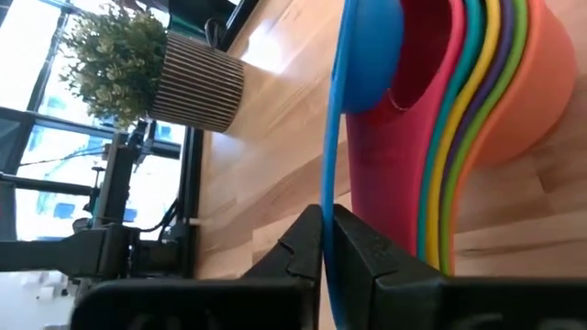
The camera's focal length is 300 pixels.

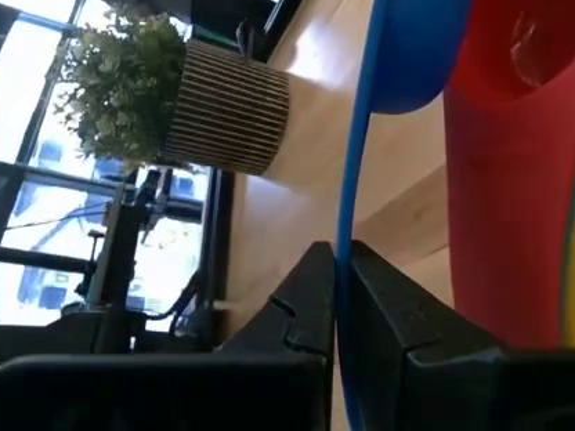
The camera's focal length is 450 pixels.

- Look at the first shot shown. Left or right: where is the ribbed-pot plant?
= left
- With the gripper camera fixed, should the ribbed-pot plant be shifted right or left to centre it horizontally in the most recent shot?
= right
